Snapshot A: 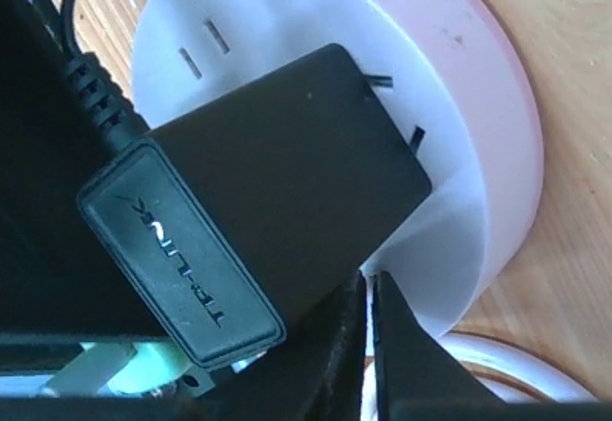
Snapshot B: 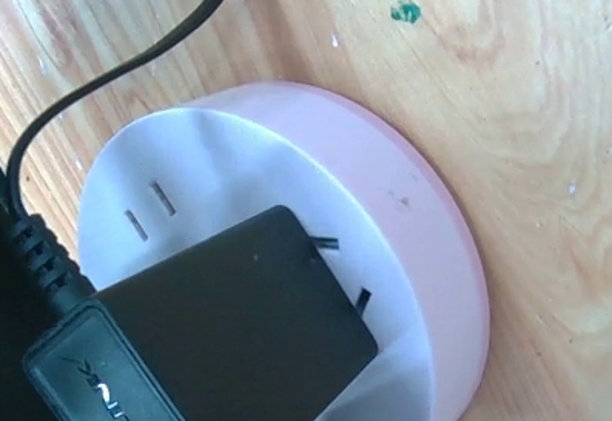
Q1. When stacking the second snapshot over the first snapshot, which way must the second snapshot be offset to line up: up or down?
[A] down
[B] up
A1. [B] up

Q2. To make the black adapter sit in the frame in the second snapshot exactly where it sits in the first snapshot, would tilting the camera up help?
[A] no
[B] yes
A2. [A] no

